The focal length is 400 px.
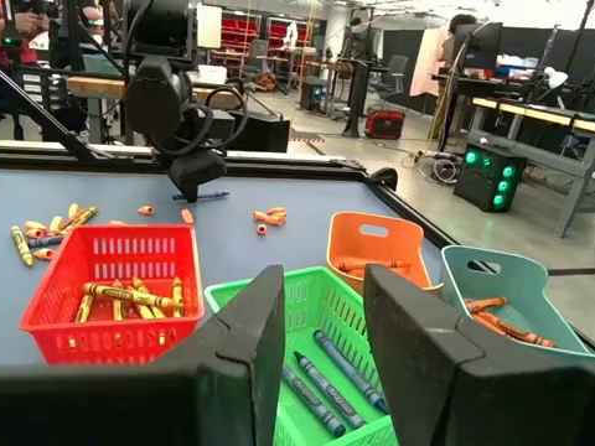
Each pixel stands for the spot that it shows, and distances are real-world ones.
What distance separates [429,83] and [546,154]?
1.922 m

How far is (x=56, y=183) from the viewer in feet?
2.010

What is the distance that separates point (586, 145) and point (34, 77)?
12.694 ft

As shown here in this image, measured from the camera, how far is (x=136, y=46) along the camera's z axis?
0.444 meters

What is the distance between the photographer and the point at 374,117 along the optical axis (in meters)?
5.280

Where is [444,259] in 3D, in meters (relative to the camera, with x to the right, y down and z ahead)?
(0.139, 0.035, 0.385)

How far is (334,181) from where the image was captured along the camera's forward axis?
0.796 meters

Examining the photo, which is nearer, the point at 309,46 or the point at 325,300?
the point at 325,300

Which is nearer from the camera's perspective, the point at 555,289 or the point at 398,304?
the point at 398,304

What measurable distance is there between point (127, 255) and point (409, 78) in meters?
5.238

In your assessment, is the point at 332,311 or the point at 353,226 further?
the point at 353,226

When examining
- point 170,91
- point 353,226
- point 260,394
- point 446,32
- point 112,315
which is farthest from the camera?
point 446,32

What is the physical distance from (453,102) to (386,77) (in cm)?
107.4

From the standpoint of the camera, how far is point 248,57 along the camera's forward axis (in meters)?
4.751

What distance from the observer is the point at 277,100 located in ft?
16.940

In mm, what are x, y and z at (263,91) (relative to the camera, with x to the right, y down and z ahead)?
(-435, -1670, 5077)

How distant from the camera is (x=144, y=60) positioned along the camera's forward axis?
41.7 centimetres

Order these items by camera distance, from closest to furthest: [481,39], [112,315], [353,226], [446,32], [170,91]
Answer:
[112,315], [170,91], [353,226], [481,39], [446,32]

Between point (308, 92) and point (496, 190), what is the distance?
260.7cm

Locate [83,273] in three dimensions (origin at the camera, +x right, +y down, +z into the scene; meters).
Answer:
(-0.197, 0.046, 0.361)

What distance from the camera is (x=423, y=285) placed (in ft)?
1.294

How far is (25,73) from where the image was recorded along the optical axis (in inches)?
69.47

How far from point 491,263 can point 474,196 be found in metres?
3.628
